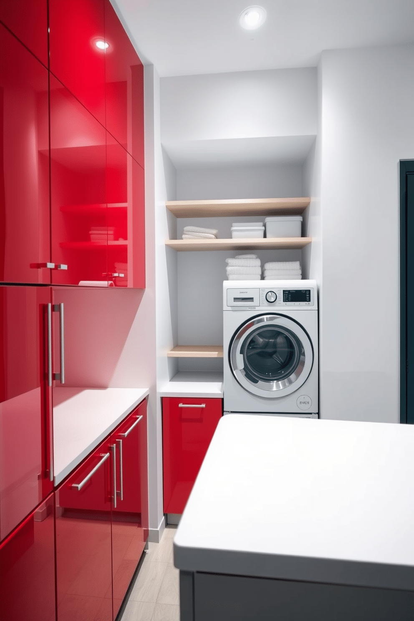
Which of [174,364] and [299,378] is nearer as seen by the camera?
[299,378]

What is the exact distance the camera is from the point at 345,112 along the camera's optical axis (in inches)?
89.4

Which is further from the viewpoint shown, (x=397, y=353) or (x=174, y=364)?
(x=174, y=364)

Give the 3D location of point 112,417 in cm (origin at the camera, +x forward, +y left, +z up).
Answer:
(177, 43, -48)

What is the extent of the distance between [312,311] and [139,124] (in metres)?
1.49

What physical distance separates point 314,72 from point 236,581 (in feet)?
8.79

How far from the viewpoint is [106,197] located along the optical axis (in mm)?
1759

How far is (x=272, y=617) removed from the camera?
27.2 inches

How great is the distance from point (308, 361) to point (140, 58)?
2048mm

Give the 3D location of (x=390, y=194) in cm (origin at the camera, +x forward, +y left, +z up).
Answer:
(225, -105, 66)

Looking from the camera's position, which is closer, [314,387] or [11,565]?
[11,565]

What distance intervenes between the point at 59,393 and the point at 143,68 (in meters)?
1.99

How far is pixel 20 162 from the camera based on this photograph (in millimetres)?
1021

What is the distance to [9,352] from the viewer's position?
0.96 metres

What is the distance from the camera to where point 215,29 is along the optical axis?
6.73ft

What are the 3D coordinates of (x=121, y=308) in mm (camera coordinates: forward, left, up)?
(2357, 514, 14)

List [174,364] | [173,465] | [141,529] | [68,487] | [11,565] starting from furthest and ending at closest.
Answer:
[174,364] → [173,465] → [141,529] → [68,487] → [11,565]

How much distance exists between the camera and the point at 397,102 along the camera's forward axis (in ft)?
7.33

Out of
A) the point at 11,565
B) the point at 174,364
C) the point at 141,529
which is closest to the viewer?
the point at 11,565

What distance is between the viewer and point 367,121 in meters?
2.25

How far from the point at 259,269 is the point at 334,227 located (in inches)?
24.4

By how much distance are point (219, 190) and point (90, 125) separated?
1628mm

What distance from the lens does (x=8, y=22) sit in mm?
979
